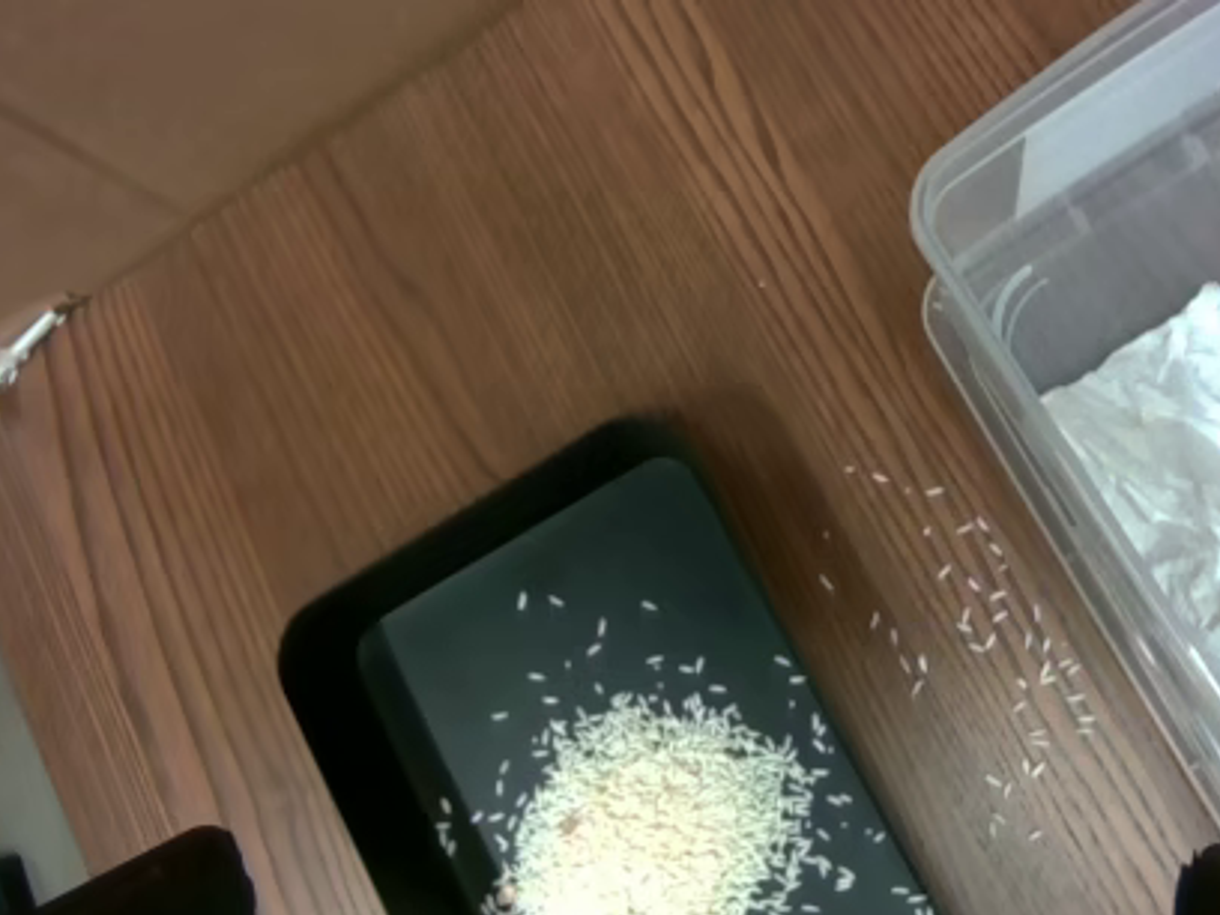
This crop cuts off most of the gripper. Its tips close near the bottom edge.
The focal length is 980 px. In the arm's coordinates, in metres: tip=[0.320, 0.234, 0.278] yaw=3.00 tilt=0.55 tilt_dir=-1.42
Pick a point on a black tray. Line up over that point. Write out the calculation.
Black tray: pixel (411, 647)
Spot straight below the gripper: (843, 681)
Offset right in the picture ≈ -0.180 m
Offset up in the picture ≈ 0.010 m
Picture right, in the arm's axes = (cos(yaw), sin(yaw)) = (cos(3.00), sin(3.00)) = (-0.990, 0.141)
Picture up, in the arm's axes = (-sin(yaw), cos(yaw)) = (-0.141, -0.990)
Move = offset right × picture right + offset up × picture up = -0.180 × (-0.990, 0.141) + 0.010 × (-0.141, -0.990) = (0.177, -0.035) m
Target = tip + move = (0.320, 0.234) + (0.177, -0.035) = (0.497, 0.199) m
Distance to move = √(0.177² + (-0.035)²) = 0.180 m
Lined up before the move (within 0.02 m)? 0.180 ≥ 0.02, so no
